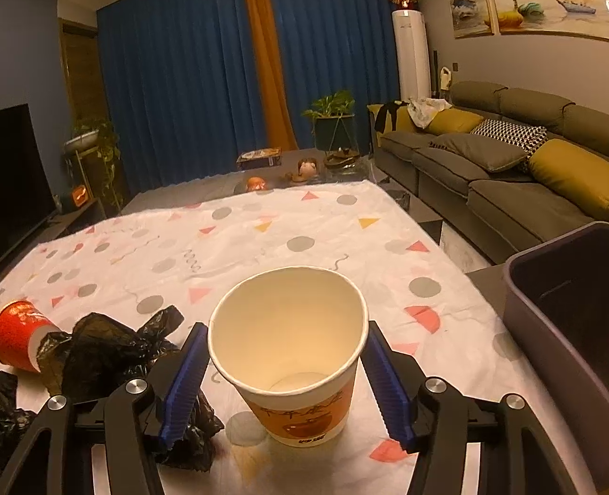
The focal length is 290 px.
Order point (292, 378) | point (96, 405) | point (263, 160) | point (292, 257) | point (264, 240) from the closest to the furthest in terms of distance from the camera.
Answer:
1. point (96, 405)
2. point (292, 378)
3. point (292, 257)
4. point (264, 240)
5. point (263, 160)

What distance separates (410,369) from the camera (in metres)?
0.083

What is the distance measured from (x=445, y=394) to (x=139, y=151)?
3.511 meters

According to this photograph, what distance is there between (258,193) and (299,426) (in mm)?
443

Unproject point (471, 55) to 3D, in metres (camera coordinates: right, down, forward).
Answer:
(1.615, -1.824, 1.986)

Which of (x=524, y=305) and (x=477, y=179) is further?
(x=477, y=179)

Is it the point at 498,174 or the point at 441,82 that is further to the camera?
the point at 441,82

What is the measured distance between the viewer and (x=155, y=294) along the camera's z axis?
0.291 metres

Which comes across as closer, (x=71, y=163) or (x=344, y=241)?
(x=344, y=241)

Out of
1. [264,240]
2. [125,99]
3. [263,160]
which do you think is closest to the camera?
[264,240]

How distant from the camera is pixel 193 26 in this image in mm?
2268

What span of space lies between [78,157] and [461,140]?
8.898ft

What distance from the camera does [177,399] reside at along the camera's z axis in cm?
7.2

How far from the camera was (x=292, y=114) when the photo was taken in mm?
2904

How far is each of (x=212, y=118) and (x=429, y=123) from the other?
7.044 feet

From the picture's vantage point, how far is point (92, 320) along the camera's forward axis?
0.423ft

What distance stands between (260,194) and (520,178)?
5.277 feet

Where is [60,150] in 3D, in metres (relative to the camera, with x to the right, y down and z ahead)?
(-1.932, -0.811, 1.639)

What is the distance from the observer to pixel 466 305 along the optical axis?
23.5 centimetres

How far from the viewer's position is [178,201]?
2.533 meters

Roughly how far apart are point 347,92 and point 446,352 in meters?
1.313

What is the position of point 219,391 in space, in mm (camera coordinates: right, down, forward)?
(-60, 104, 186)

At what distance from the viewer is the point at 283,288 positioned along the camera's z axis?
142mm
